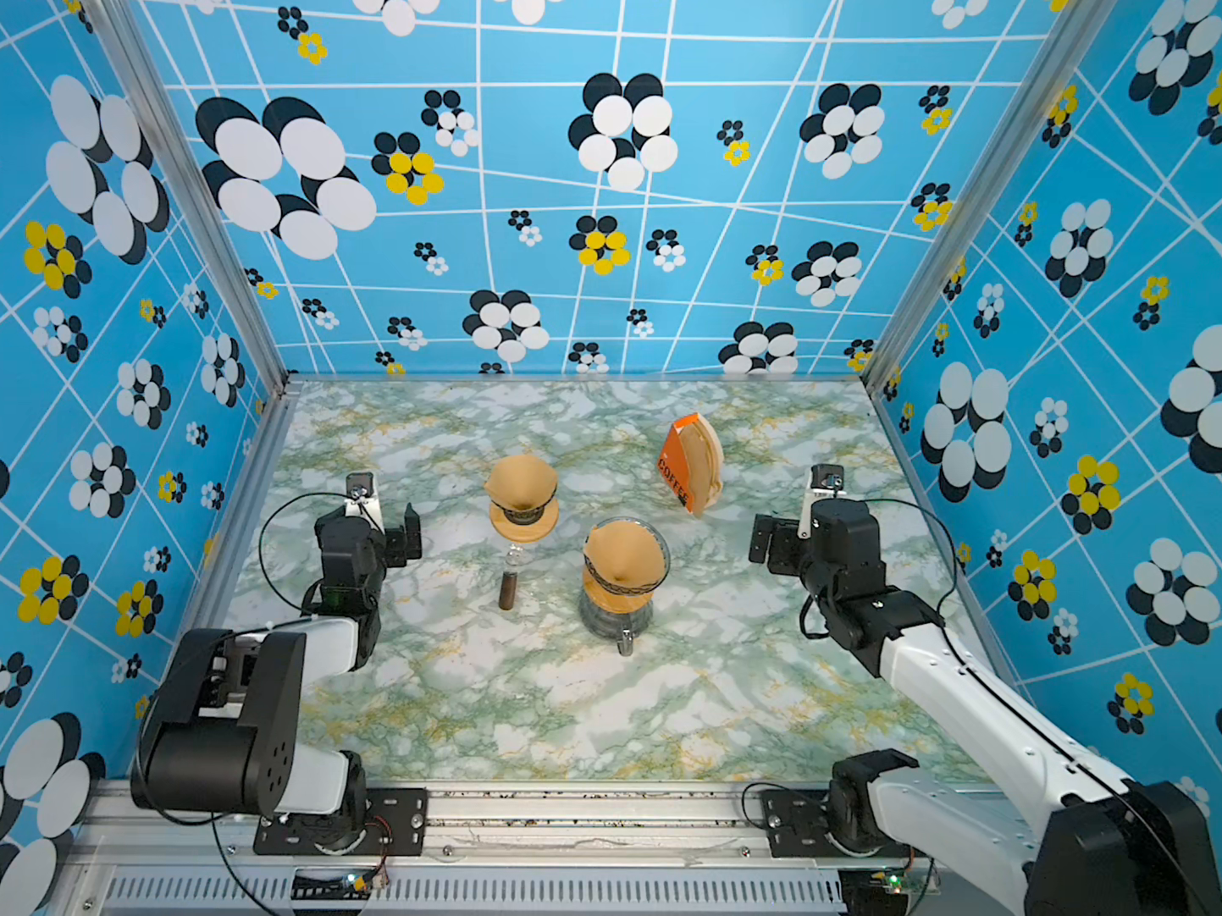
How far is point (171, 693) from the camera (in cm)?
46.2
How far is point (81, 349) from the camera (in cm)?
75.0
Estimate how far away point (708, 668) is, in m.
0.873
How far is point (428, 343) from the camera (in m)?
1.216
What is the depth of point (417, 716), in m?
0.837
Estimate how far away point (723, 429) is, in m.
1.152
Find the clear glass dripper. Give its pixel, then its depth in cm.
(627, 555), 81.8 cm
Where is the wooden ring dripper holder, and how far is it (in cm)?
(536, 532), 88.0 cm
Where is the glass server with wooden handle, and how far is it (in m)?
(508, 583), 0.880 m
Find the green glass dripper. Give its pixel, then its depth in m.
(517, 516), 0.898 m
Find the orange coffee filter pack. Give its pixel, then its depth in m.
(690, 460), 0.999 m
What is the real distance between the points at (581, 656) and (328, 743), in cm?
35.5
